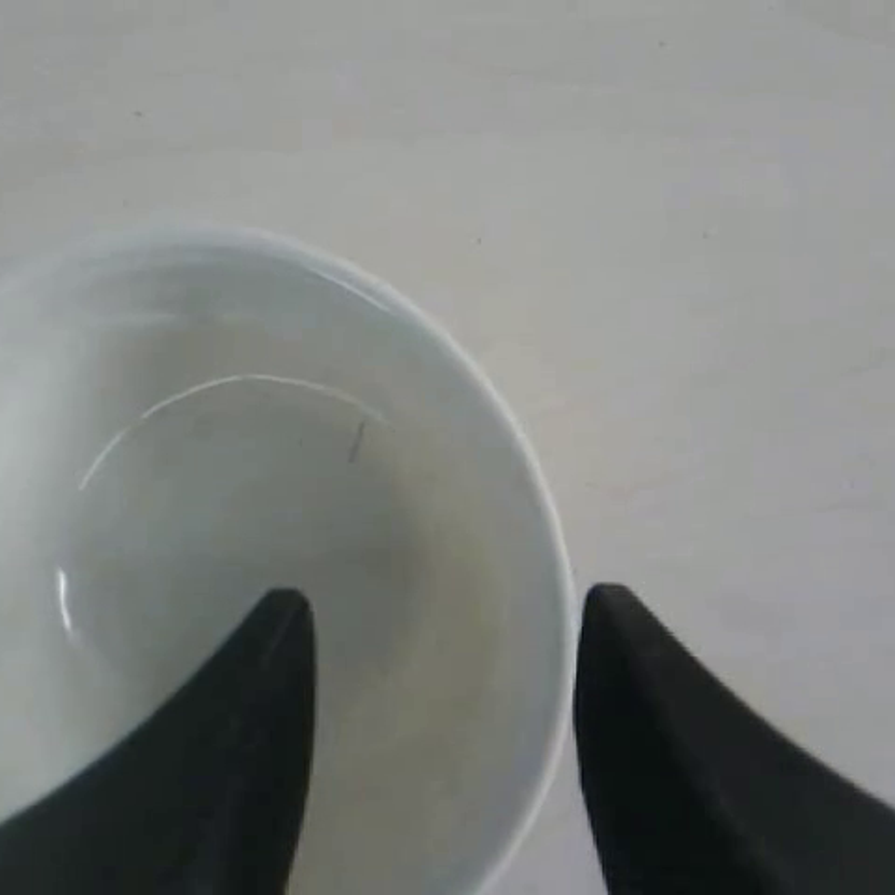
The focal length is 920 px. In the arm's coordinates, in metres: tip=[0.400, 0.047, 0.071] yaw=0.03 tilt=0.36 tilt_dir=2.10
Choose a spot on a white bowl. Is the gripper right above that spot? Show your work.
White bowl: at (163, 427)
Going straight down, the gripper lands at: (500, 550)
Offset right in the picture ~ -0.073 m
Offset up in the picture ~ 0.023 m
Picture right, in the arm's axes = (cos(yaw), sin(yaw)) = (cos(0.03), sin(0.03)) = (1.000, 0.030)
Picture up, in the arm's axes = (-sin(yaw), cos(yaw)) = (-0.030, 1.000)
Move = offset right * picture right + offset up * picture up = -0.073 * (1.000, 0.030) + 0.023 * (-0.030, 1.000) = (-0.074, 0.021) m
New position = tip + move = (0.400, 0.047) + (-0.074, 0.021) = (0.326, 0.068) m
Distance to move = sqrt((-0.074)**2 + 0.021**2) = 0.077 m
Lined up (within 0.02 m)? 0.077 >= 0.02, so no
